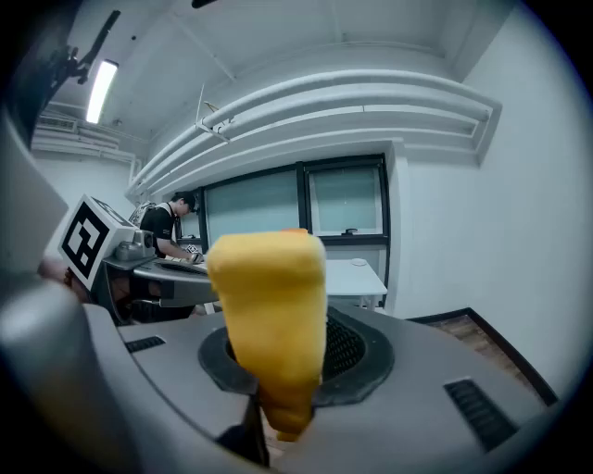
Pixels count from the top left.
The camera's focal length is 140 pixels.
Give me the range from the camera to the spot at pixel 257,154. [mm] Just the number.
1300
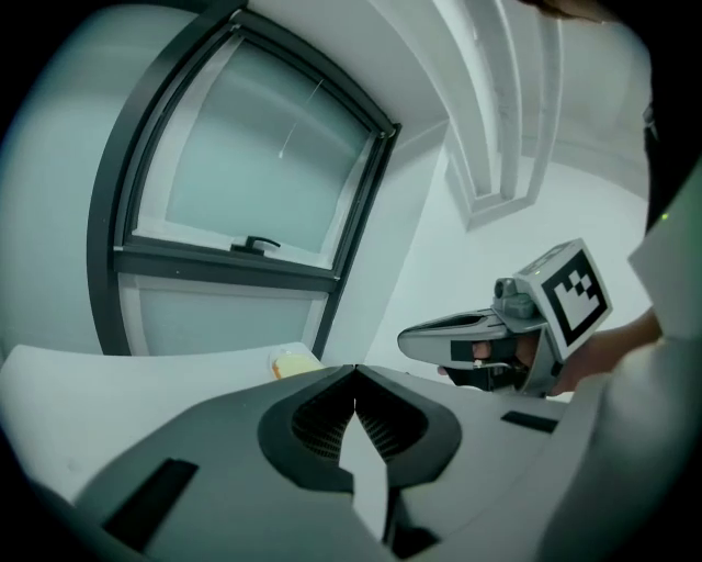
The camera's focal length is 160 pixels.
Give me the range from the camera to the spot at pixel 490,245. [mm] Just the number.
1122
